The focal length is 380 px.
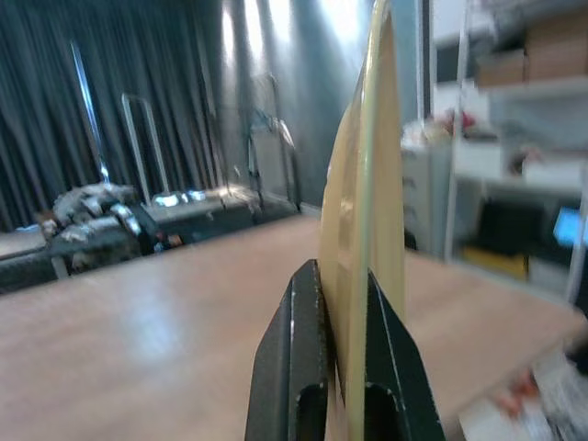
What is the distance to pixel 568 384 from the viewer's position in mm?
1150

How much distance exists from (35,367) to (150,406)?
0.20 meters

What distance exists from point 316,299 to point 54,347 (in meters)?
0.54

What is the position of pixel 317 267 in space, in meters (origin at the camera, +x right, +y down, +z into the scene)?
(0.005, 0.013, 0.097)

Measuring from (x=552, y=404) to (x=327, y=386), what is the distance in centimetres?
135.8

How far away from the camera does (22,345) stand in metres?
0.50

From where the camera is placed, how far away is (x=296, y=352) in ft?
0.23

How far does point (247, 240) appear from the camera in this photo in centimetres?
84.0

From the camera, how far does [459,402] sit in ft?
1.06

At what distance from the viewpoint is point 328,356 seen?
0.07 metres

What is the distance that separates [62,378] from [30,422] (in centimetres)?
6.1

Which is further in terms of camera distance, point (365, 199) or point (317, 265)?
point (317, 265)

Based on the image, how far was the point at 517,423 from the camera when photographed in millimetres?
1043

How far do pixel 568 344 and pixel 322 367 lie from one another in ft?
1.41

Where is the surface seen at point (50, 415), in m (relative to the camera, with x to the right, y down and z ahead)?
(-0.243, 0.195, 0.368)

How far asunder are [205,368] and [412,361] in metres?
0.38

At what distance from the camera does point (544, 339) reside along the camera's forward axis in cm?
39.2

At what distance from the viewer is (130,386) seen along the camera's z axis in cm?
39.5

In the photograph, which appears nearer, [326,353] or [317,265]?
[326,353]

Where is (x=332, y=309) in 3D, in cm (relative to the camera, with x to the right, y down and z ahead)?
(0.7, 1.9, 8.0)
